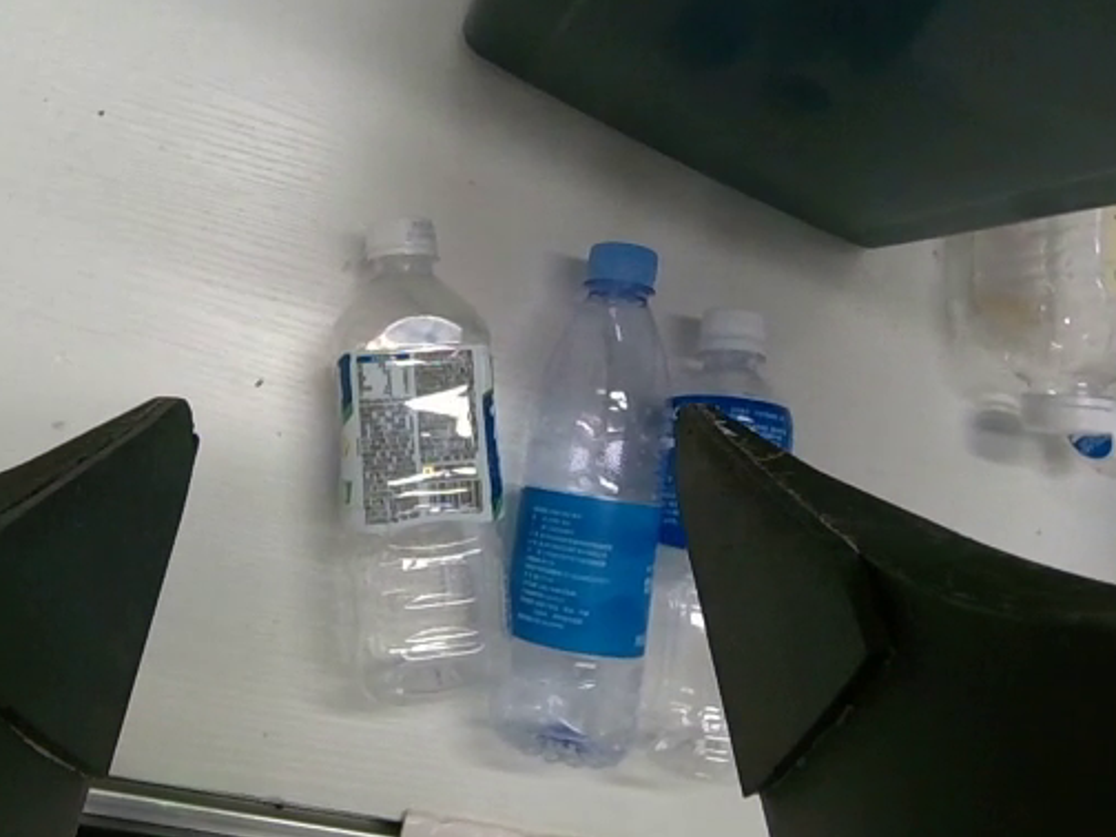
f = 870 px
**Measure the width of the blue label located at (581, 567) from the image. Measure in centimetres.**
5.9 cm

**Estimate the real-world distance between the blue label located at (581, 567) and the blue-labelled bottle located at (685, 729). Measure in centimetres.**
10.0 cm

